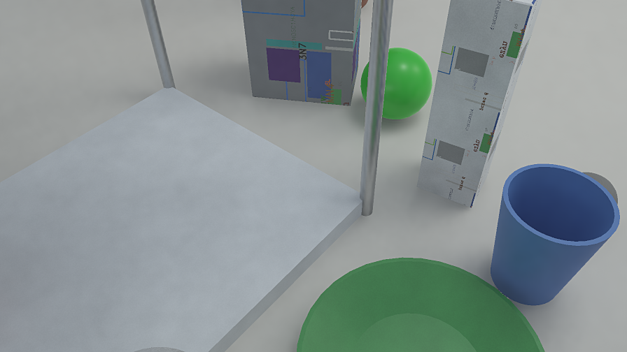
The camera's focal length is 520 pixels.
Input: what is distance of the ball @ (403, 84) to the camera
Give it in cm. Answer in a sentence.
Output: The depth of the ball @ (403, 84) is 45.7 cm.
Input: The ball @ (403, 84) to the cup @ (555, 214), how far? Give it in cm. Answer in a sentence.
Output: Taking depth into account, the ball @ (403, 84) and the cup @ (555, 214) are 17.0 cm apart.
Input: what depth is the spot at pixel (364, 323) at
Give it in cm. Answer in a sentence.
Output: The depth of the spot at pixel (364, 323) is 34.5 cm.
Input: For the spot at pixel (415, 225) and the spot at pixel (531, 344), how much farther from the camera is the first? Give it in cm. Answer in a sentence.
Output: Taking the spot at pixel (531, 344) as the reference, the spot at pixel (415, 225) is farther away by 9.4 cm.
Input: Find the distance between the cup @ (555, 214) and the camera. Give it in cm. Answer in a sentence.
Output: The distance from the camera to the cup @ (555, 214) is 35.9 cm.
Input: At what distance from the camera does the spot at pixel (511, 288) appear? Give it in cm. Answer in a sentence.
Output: The range from the camera to the spot at pixel (511, 288) is 35.4 cm.
